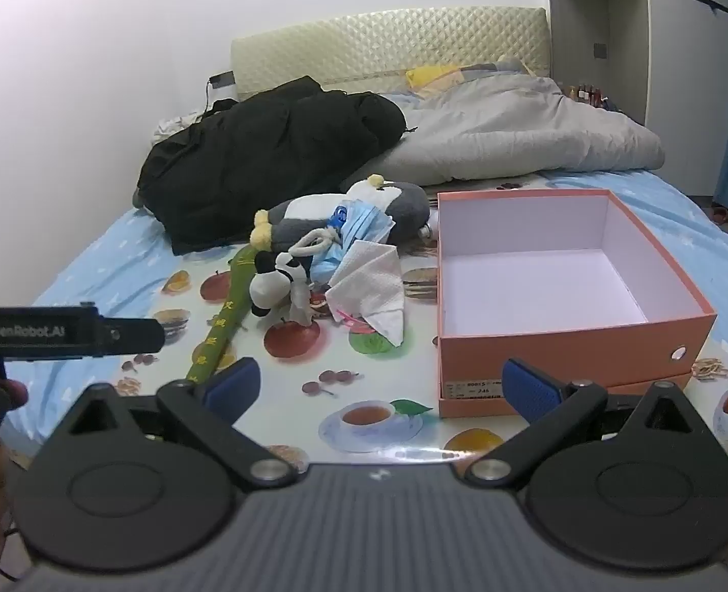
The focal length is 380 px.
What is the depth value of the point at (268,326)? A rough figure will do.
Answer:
57 centimeters
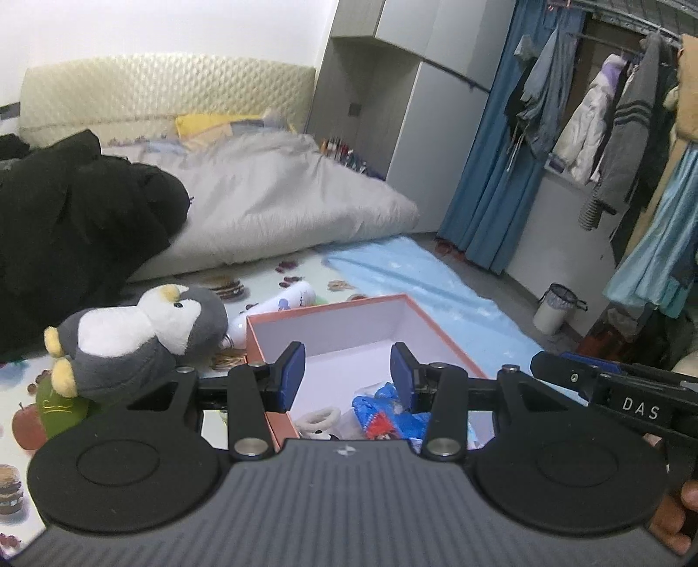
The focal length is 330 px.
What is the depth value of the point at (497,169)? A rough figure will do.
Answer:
209 centimeters
